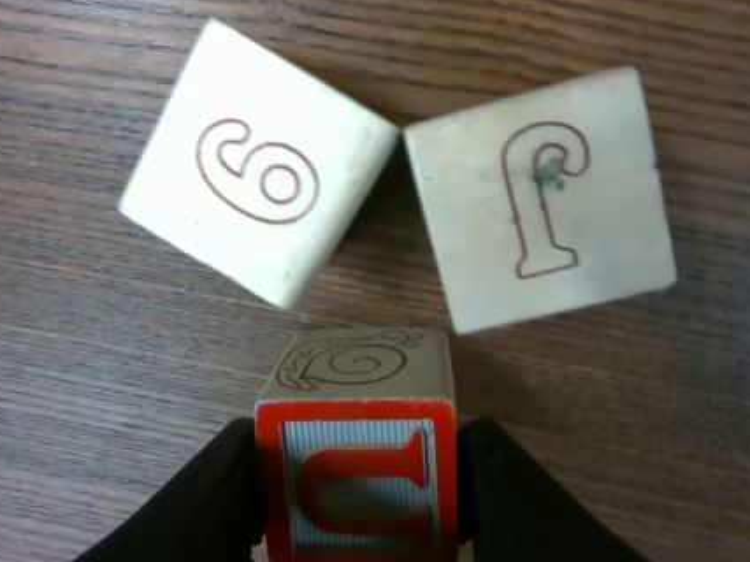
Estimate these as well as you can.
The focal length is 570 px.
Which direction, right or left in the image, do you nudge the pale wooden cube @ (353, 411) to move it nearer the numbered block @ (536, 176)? Right
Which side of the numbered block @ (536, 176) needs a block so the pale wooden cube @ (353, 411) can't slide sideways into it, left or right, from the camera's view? Left
